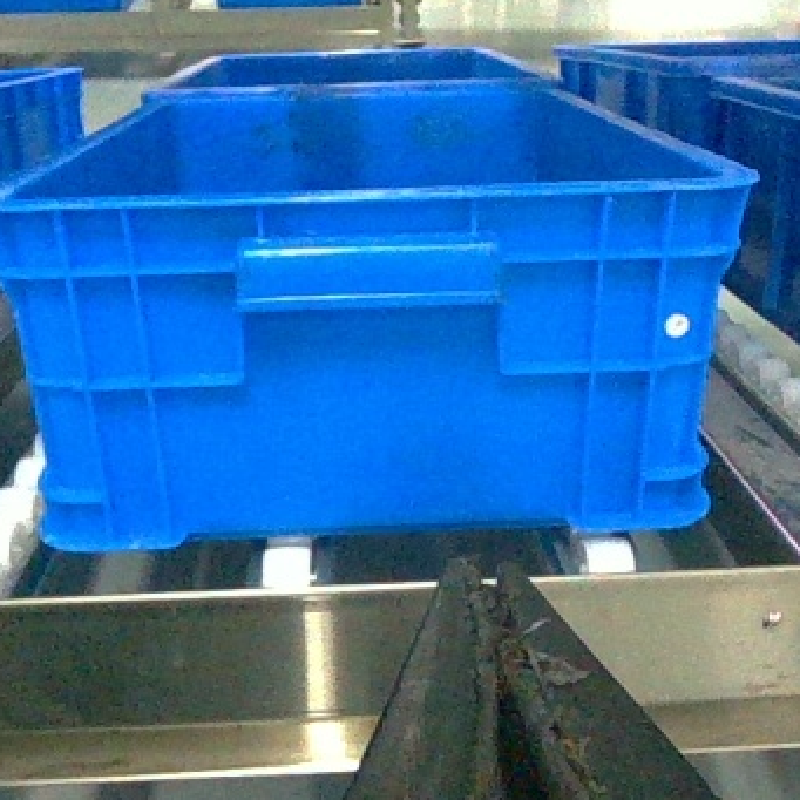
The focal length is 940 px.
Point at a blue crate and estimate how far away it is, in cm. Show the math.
Pixel: (364, 317)
Edge pixels: (14, 311), (718, 282)
Size in the image = √((718 - 14)² + (311 - 282)²) = 705 px
Actual size ≈ 29.2 cm
Depth = focal length × actual size / size in the image = 940 × 29.2 / 705 = 38.9 cm
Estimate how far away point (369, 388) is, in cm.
40.2
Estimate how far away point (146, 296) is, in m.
0.38
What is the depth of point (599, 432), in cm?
41.8
